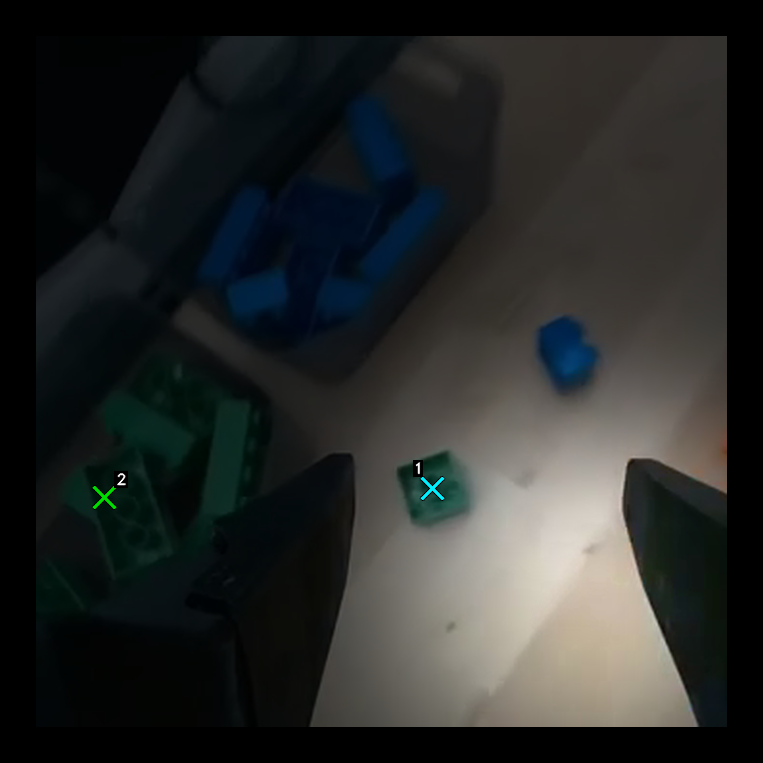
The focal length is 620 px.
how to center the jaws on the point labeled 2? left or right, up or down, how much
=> left by 186 millimetres; down by 113 millimetres
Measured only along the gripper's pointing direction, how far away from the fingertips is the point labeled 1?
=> 211 millimetres
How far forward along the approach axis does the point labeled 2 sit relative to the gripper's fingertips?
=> 193 millimetres
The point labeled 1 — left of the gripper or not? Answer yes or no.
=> yes
